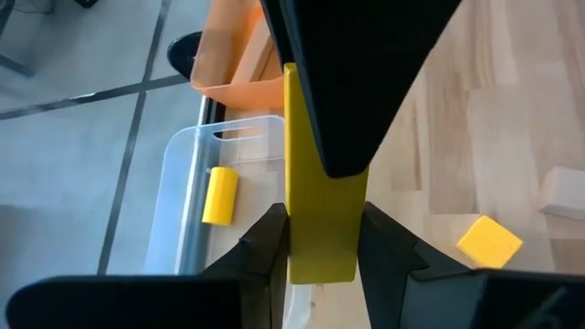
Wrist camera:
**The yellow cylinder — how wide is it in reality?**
Probably around 3.0 cm.

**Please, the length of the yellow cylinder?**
Best guess, 6.3 cm.

